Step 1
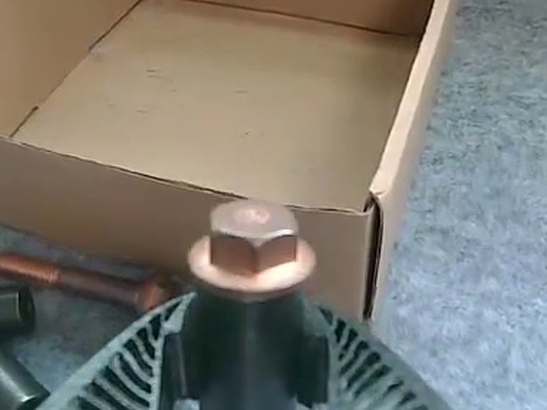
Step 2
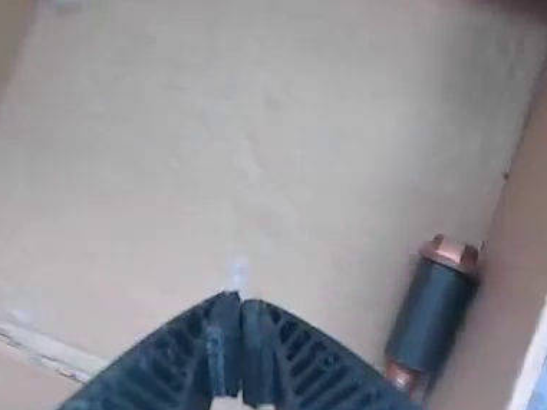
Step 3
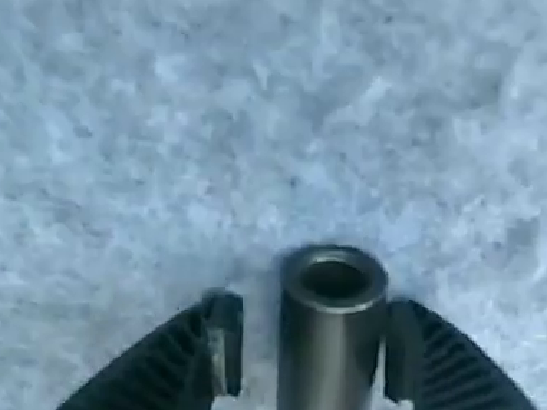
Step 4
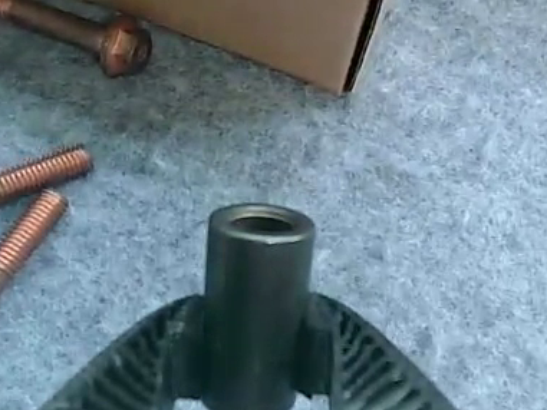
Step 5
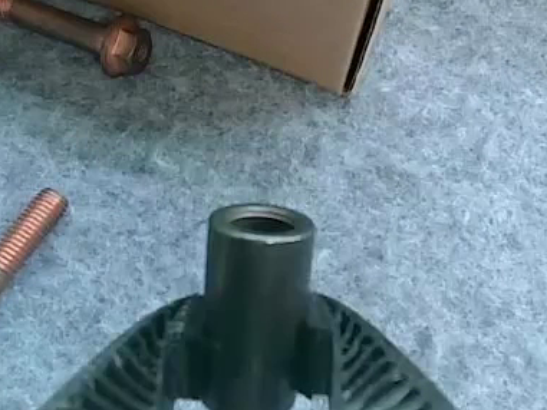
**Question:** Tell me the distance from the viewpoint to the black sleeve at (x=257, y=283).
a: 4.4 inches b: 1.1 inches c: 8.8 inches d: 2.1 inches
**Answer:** a

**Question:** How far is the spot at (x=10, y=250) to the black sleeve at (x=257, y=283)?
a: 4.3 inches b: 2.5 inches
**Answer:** a

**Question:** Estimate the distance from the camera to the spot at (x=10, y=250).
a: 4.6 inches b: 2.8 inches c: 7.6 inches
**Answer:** c

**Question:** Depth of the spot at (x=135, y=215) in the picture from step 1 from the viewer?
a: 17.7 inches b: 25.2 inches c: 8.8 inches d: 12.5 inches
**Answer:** c

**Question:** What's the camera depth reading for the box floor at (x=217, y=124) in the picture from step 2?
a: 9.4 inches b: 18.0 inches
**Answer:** a

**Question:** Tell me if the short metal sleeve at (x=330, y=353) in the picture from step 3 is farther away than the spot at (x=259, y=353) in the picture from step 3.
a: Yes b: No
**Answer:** b

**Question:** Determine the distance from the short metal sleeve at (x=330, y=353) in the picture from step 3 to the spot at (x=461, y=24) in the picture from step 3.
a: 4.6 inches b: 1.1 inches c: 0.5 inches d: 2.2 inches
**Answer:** d

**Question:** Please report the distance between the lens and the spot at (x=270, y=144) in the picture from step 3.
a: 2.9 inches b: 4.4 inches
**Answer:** b

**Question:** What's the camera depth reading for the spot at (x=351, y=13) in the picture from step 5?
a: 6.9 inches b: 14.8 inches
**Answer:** a

